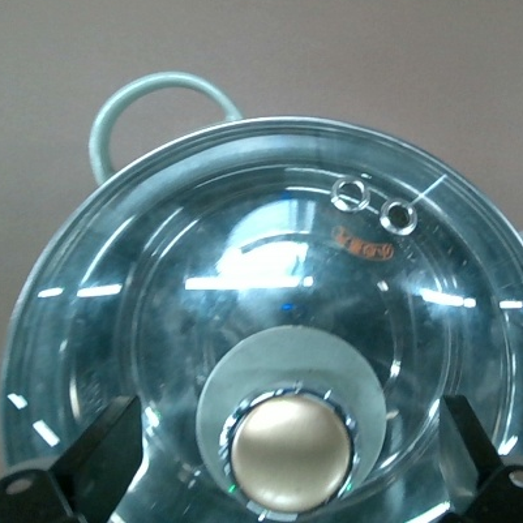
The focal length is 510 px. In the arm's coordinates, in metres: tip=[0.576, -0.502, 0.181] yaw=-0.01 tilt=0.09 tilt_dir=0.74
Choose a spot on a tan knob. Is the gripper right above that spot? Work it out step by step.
Tan knob: pixel (290, 455)
Where the gripper would land: (291, 406)
Error right in the picture ≈ -0.001 m
Error up in the picture ≈ -0.015 m
Picture right, in the arm's axes = (cos(yaw), sin(yaw)) = (cos(-0.01), sin(-0.01)) = (1.000, -0.010)
Picture up, in the arm's axes = (-sin(yaw), cos(yaw)) = (0.010, 1.000)
Move = error right × picture right + error up × picture up = -0.001 × (1.000, -0.010) + (-0.015) × (0.010, 1.000) = (-0.001, -0.015) m
Goal = tip + move = (0.576, -0.502) + (-0.001, -0.015) = (0.575, -0.517) m
Distance to move = √((-0.001)² + (-0.015)²) = 0.015 m
Lined up (within 0.02 m)? 0.015 < 0.02, so yes
